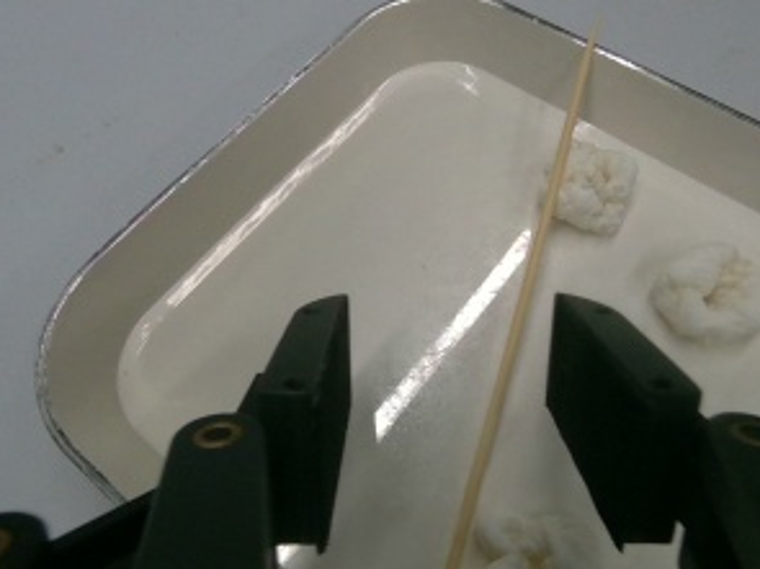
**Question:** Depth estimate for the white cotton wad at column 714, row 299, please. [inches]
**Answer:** It's roughly 4.8in from the lens.

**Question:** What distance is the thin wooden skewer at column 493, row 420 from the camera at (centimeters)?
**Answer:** Depth: 12.1cm.

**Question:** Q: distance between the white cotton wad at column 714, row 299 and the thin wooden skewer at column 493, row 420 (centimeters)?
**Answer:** Estimated: 5.6cm.

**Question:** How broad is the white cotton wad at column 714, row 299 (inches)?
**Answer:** Just about 0.9in.

